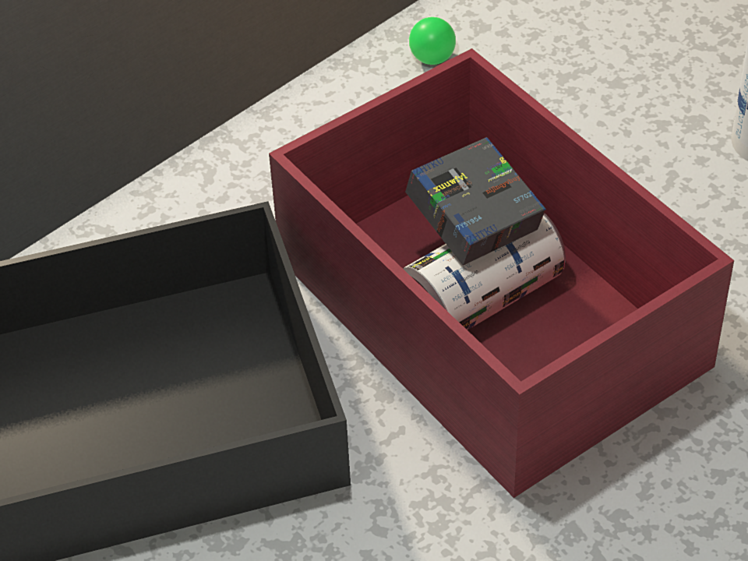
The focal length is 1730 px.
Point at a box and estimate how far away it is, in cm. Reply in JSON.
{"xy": [474, 200], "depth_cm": 130.8}
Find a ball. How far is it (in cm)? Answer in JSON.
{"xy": [432, 40], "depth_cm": 154.3}
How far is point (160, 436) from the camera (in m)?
1.292
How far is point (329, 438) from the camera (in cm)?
121.3
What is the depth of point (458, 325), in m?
1.203
